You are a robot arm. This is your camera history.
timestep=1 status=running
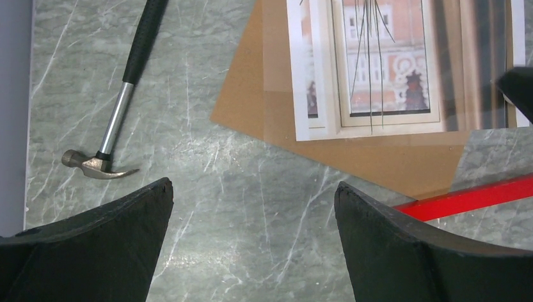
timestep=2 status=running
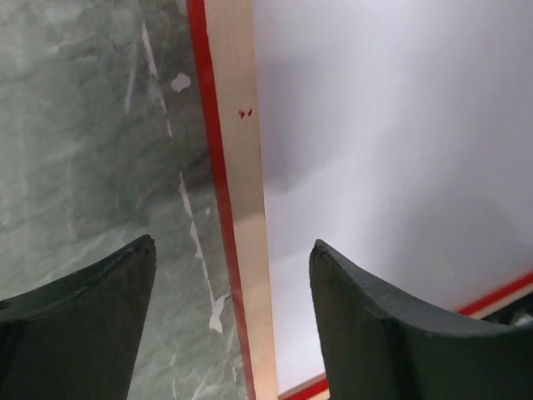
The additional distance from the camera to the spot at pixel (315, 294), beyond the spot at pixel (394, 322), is 0.067 meters.
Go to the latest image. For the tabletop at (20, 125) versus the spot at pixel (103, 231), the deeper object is the spot at pixel (103, 231).
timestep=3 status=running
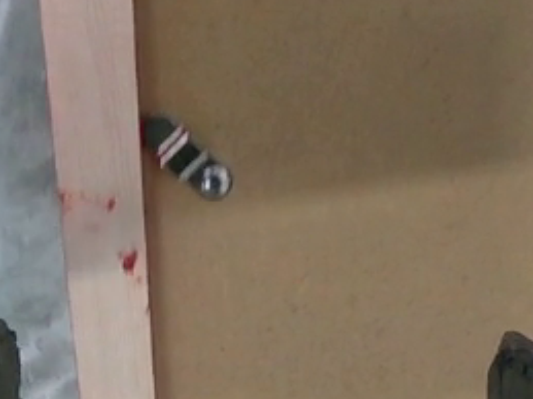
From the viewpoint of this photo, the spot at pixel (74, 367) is 0.181 meters away.
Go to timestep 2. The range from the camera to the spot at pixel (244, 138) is 0.136 meters.
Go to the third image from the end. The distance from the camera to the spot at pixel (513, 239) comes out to 0.343 meters.
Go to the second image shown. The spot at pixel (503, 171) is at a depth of 0.267 meters.
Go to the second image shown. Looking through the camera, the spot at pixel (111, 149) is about 0.134 meters away.
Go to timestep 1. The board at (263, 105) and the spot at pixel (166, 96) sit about 0.118 meters from each other.
